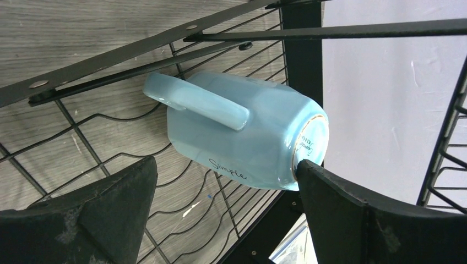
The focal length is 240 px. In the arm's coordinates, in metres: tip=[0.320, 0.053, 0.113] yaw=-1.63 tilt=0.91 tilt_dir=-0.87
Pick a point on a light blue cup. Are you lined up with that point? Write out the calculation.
Light blue cup: pixel (247, 126)
Where the gripper would land if lowered vertically: (216, 159)
Offset right in the image ≈ 0.010 m
Offset up in the image ≈ 0.024 m
Image right, in the arm's axes = (cos(yaw), sin(yaw)) = (cos(-1.63), sin(-1.63)) = (-0.059, -0.998)
Image up, in the arm's axes = (-sin(yaw), cos(yaw)) = (0.998, -0.059)
Move = offset right × image right + offset up × image up = 0.010 × (-0.059, -0.998) + 0.024 × (0.998, -0.059) = (0.023, -0.011) m
New position = tip + move = (0.320, 0.053) + (0.023, -0.011) = (0.343, 0.042) m
Length of the move = √(0.023² + (-0.011)²) = 0.025 m
Lined up (within 0.02 m)? 0.025 ≥ 0.02, so no
